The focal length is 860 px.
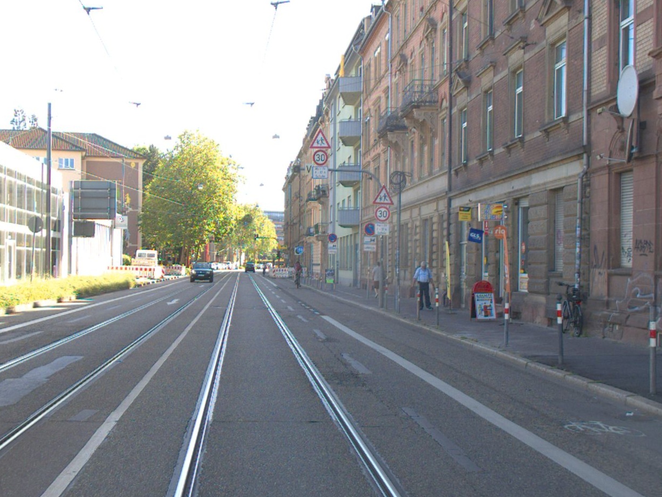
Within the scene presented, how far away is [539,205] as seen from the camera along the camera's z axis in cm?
2310

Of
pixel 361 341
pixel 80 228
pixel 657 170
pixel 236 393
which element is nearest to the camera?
pixel 236 393

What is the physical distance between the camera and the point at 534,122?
77.8 ft

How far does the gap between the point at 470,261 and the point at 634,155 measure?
1247 cm

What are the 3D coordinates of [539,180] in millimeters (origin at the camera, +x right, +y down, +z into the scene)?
(5477, -1698, 23277)

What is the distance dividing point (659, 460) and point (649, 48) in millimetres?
11650

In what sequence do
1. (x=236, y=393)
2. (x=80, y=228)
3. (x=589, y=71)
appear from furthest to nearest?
1. (x=80, y=228)
2. (x=589, y=71)
3. (x=236, y=393)

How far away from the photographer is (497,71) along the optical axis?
89.0 ft

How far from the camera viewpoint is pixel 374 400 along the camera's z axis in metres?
9.98

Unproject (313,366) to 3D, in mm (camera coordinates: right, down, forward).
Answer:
(-282, 1740, 13325)

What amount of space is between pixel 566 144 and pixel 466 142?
9.15 metres

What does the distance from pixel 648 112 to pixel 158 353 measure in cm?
1034

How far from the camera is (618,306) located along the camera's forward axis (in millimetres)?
18454

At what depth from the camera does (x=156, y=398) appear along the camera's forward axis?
9.63 m

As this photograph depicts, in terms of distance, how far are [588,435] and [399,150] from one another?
35.4 metres

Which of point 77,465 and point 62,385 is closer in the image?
point 77,465

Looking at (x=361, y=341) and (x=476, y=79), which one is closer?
(x=361, y=341)

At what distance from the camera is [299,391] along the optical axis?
1062cm

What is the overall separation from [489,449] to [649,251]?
1089 centimetres

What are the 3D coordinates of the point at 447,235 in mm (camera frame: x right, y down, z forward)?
(4421, -455, 33327)

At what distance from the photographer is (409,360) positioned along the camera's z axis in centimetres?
1463

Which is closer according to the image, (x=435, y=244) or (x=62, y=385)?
(x=62, y=385)

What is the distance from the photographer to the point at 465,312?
28.7 meters
